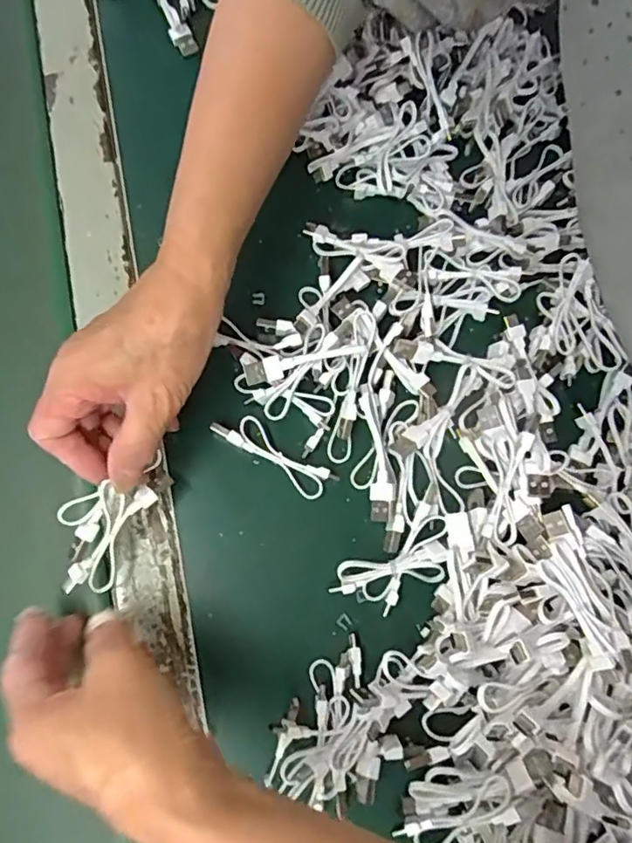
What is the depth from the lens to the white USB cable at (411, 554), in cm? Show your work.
Opposite edges: (330, 591), (437, 494)
Real size parallel to the image plane ≈ 8.3 cm
Apparent size = √((437 − 330)² + (591 − 494)²) = 144 px
Focal length ≈ 590 px
Distance from the camera = focal length × real size / apparent size = 590 × 8.3 / 144 = 34.0 cm
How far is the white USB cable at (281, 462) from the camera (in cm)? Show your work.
Opposite edges: (212, 422), (319, 498)
Real size parallel to the image plane ≈ 7.8 cm
Apparent size = √((319 − 212)² + (498 − 422)²) = 131 px
Distance from the camera = focal length × real size / apparent size = 590 × 7.8 / 131 = 35.1 cm
